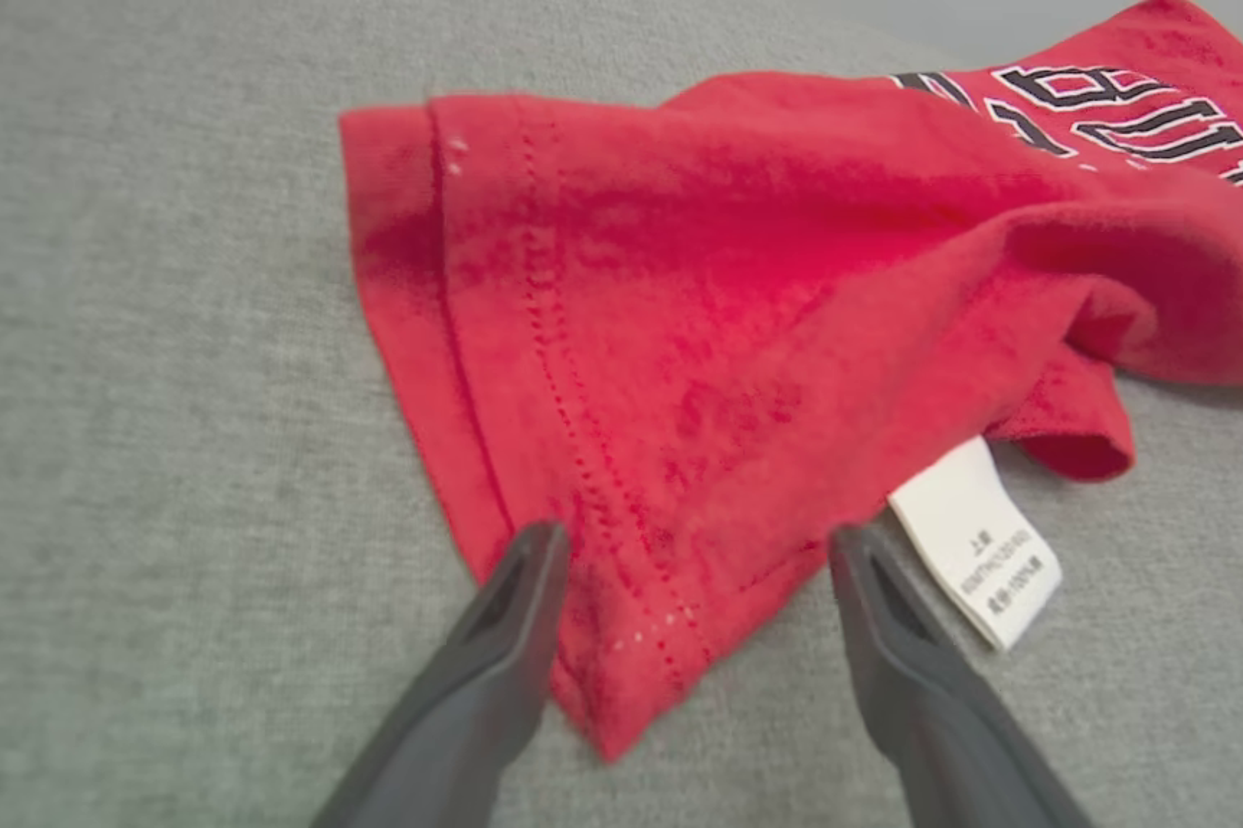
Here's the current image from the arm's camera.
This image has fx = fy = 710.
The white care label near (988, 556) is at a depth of 12.1 centimetres.
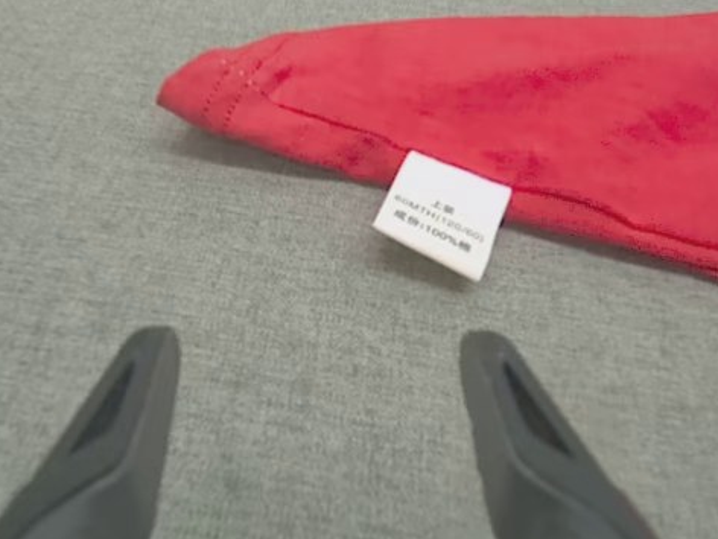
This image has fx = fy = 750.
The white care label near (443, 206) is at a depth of 17.1 centimetres.
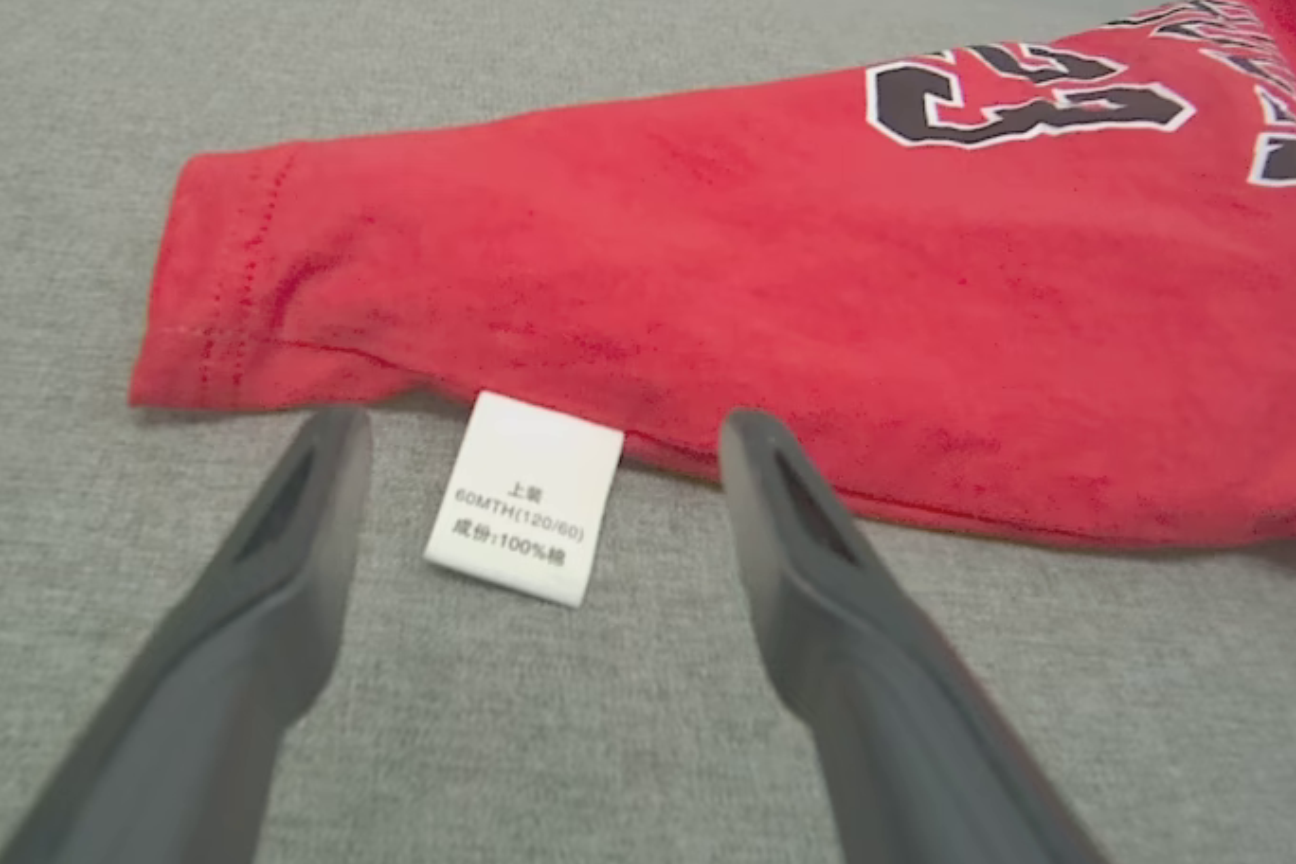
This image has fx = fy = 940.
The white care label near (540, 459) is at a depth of 15.9 centimetres.
